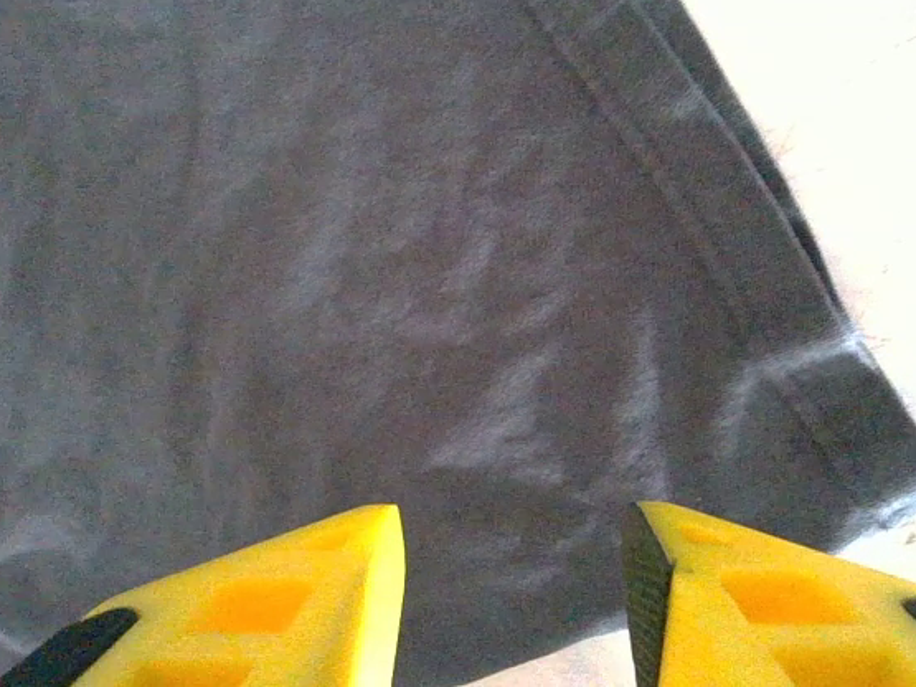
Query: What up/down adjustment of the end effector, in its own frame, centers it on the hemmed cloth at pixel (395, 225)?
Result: Up by 0.4 centimetres
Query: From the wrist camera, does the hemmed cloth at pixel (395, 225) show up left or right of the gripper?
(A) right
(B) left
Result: B
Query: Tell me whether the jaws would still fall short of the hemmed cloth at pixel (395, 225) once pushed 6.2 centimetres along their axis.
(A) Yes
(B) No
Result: A
